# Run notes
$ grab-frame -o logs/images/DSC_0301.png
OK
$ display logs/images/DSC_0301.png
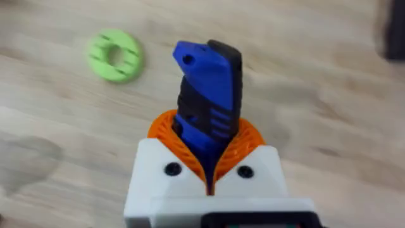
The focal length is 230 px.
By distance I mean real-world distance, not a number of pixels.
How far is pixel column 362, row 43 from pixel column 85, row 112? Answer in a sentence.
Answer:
The vector from pixel column 362, row 43 to pixel column 85, row 112 has a length of 52.4 centimetres.
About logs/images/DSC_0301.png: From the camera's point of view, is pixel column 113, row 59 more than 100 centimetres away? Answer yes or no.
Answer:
No.
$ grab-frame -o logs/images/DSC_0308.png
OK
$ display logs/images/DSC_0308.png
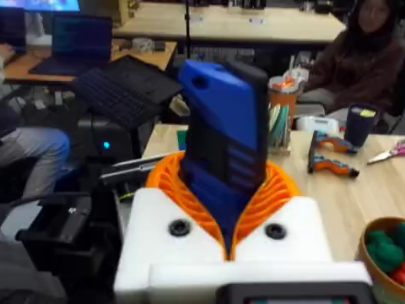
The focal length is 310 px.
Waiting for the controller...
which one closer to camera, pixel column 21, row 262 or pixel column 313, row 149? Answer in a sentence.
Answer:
Comparing pixel column 21, row 262 and pixel column 313, row 149, the smaller distance from the camera belongs to pixel column 21, row 262.
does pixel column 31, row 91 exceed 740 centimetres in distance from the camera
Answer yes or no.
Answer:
No.
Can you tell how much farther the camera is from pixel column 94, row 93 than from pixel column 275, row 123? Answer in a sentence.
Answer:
Depth-wise, pixel column 94, row 93 exceeds pixel column 275, row 123 by 36.3 centimetres.
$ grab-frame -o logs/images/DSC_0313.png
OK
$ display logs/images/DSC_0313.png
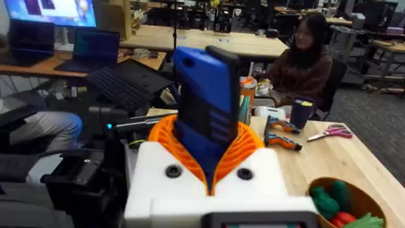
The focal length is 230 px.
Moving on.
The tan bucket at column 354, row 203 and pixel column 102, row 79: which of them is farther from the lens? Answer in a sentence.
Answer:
From the camera's viewpoint, the farther of the tan bucket at column 354, row 203 and pixel column 102, row 79 is pixel column 102, row 79.
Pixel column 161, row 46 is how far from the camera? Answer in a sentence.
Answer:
In camera coordinates, pixel column 161, row 46 has a depth of 238.7 centimetres.
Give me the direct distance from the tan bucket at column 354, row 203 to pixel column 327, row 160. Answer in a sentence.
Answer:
The distance separating the tan bucket at column 354, row 203 and pixel column 327, row 160 is roughly 23.4 centimetres.
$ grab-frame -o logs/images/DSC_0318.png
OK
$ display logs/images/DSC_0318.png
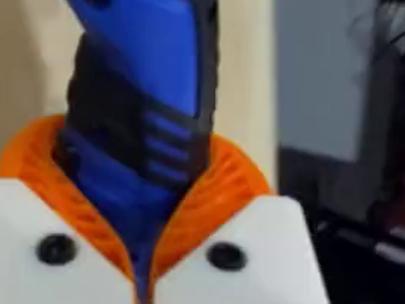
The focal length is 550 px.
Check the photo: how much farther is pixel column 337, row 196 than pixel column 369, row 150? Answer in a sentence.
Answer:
Along the depth axis, pixel column 337, row 196 lies beyond pixel column 369, row 150 by 110.5 centimetres.
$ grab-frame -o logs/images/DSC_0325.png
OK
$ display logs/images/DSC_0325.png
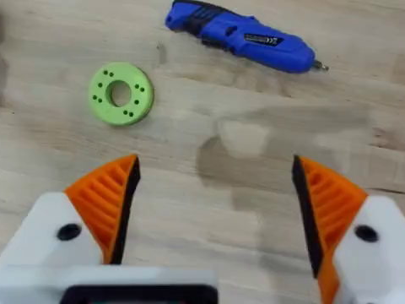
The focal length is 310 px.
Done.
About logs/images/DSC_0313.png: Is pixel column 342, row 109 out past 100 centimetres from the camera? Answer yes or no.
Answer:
Yes.
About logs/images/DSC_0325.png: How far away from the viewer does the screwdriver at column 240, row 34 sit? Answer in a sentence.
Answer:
The depth at the screwdriver at column 240, row 34 is 39.6 centimetres.
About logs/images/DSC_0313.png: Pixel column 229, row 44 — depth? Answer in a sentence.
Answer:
Pixel column 229, row 44 is at a depth of 267.4 centimetres.
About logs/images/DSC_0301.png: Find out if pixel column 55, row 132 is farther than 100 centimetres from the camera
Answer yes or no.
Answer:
No.
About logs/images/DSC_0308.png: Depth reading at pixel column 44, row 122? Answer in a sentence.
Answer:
The camera sees pixel column 44, row 122 at a depth of 282.8 centimetres.
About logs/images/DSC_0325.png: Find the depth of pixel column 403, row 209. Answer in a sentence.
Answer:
The distance between the camera and pixel column 403, row 209 comes out to 43.1 centimetres.
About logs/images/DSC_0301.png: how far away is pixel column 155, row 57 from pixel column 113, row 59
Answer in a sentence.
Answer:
distance from pixel column 113, row 59 to pixel column 155, row 57 is roughly 7.5 centimetres
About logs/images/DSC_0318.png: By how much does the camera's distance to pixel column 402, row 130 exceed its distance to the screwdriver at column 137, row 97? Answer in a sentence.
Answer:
With the screwdriver at column 137, row 97 set to zero depth, pixel column 402, row 130 sits at 115.1 centimetres.
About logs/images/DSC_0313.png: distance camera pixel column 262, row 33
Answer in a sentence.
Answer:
The depth of pixel column 262, row 33 is 326.1 centimetres.
